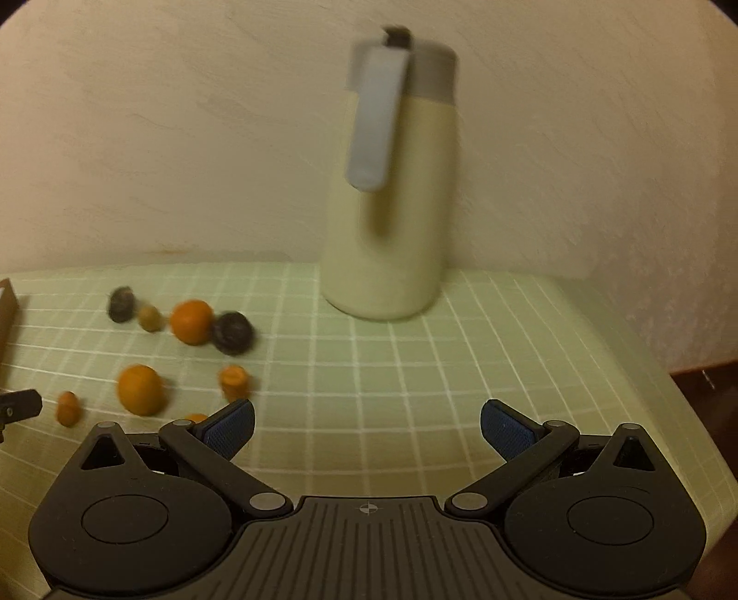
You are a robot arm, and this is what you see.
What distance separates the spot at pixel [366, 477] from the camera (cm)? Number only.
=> 21.5
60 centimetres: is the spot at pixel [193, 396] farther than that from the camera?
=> No
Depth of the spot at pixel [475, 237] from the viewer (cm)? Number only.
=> 45.0
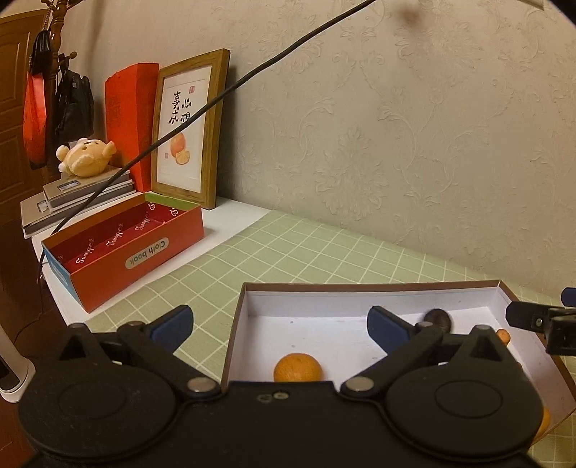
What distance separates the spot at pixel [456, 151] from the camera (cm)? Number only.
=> 33.1
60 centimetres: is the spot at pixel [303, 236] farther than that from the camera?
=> No
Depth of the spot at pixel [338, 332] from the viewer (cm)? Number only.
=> 26.2
